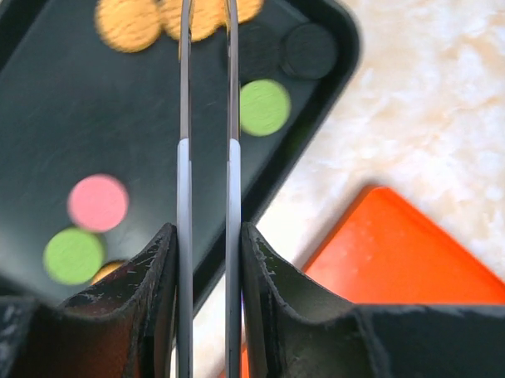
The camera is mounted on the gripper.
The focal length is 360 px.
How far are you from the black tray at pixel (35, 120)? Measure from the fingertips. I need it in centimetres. 20.2 centimetres
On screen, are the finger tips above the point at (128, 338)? yes
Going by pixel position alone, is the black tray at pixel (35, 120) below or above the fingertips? above
